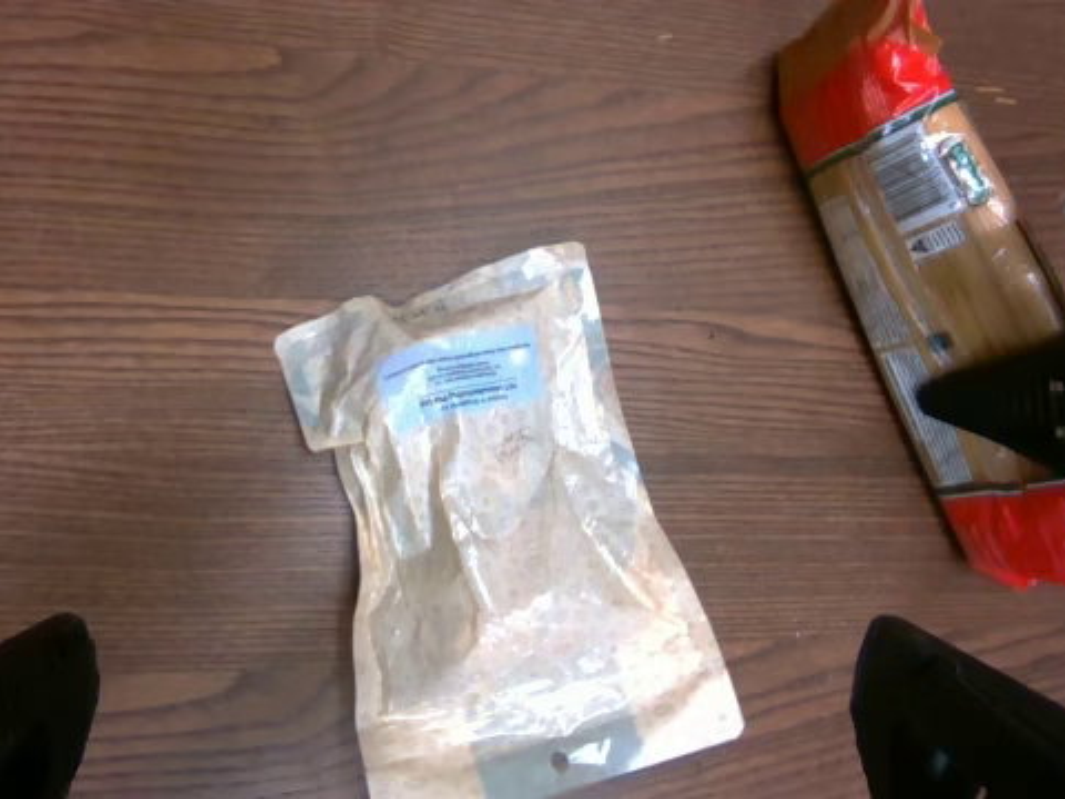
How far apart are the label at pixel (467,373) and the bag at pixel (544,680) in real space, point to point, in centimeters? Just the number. 13.1
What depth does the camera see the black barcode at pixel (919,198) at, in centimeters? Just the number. 32.8
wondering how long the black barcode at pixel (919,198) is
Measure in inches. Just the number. 1.6
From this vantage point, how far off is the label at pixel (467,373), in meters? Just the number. 0.307
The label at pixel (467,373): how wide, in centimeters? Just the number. 3.3
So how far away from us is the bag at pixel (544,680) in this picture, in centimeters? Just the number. 29.7
